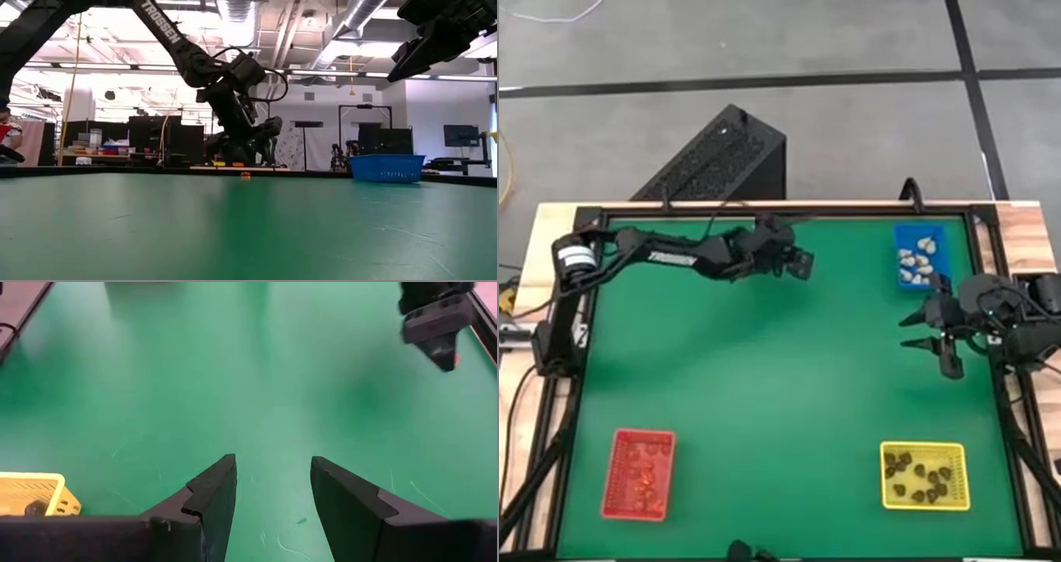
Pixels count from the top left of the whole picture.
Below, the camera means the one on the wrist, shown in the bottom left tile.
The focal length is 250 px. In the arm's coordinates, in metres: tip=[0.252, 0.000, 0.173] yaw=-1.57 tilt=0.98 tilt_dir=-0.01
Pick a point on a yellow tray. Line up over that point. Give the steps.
Yellow tray: at (31, 486)
Going straight down, the gripper lands at: (260, 542)
Gap right in the image ≈ -0.210 m
Gap up in the image ≈ 0.037 m
Image right, in the arm's axes = (cos(yaw), sin(yaw)) = (cos(-1.57), sin(-1.57)) = (0.001, -1.000)
Image up, in the arm's axes = (-sin(yaw), cos(yaw)) = (1.000, 0.001)
Move = gap right × image right + gap up × image up = -0.210 × (0.001, -1.000) + 0.037 × (1.000, 0.001) = (0.037, 0.210) m
Goal = tip + move = (0.252, 0.000) + (0.037, 0.210) = (0.289, 0.210) m
Distance to move = √(0.037² + 0.210²) = 0.213 m
Lined up to begin with (within 0.02 m)? 0.213 ≥ 0.02, so no
